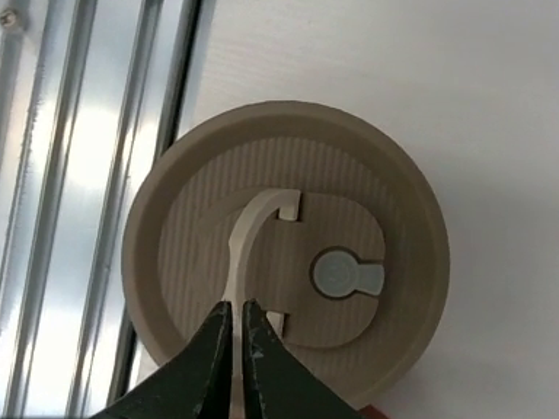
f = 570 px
Q1. Should the end effector go left or right so it's aligned with the rail?
A1. To bring the tool in line with the rail, nudge it left.

Q2. Please estimate how far the rail lies ahead of the gripper tips along its pointing axis.
A2. Projected onto the approach axis, the distance from the fingertips to the rail comes to 4.7 inches.

Q3. Along the gripper's forward direction, how far do the fingertips have left to the beige round lid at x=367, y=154?
A3. Depth-wise, along the approach, the beige round lid lies in front of the fingers by 2.6 inches.

Q4. I need to line up with the beige round lid. How far sideways?
A4. Centering the tool tip on the beige round lid calls for a sideways translation of 1.7 inches to the right.

